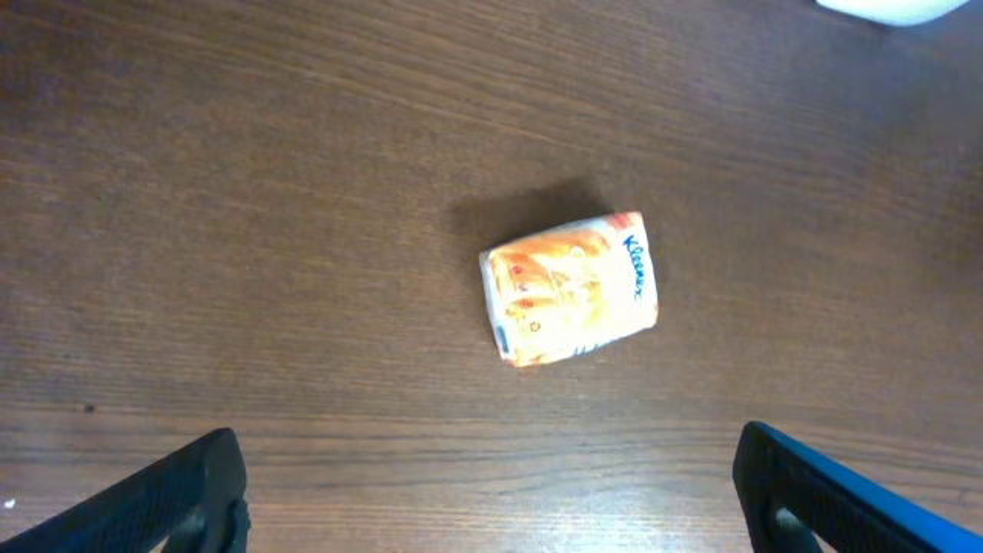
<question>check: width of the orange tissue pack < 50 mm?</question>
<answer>No.</answer>
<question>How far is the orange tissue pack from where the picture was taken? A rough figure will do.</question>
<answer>215 mm.</answer>
